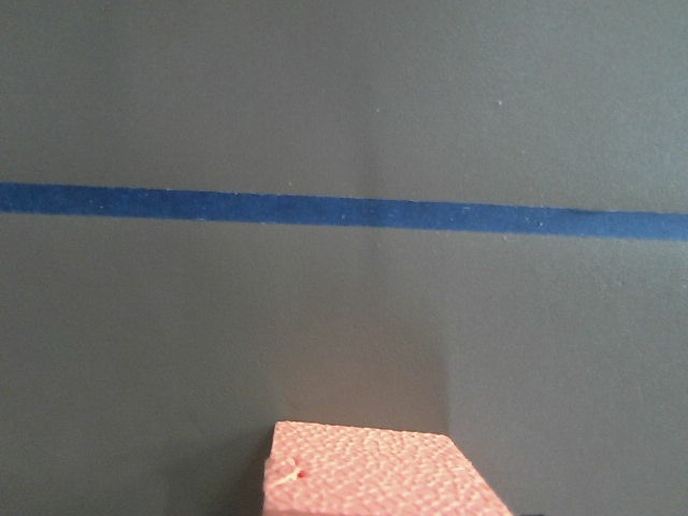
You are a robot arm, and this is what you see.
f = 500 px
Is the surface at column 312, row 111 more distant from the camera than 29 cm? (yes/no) no
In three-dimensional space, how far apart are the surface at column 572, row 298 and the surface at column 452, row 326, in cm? 4.5 cm
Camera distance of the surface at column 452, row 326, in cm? 17.6 cm
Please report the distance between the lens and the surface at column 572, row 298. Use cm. 18.0 cm
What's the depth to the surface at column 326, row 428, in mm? 174 mm
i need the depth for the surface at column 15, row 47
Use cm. 16.4 cm
